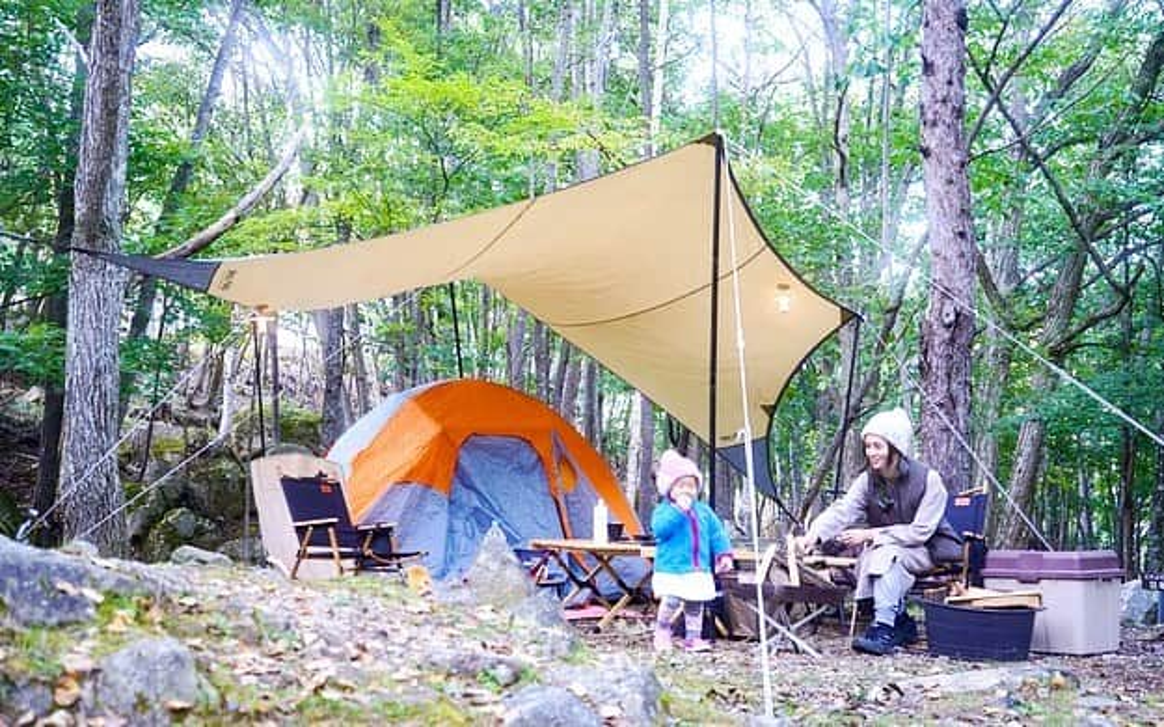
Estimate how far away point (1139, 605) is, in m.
6.383
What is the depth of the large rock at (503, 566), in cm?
402.0
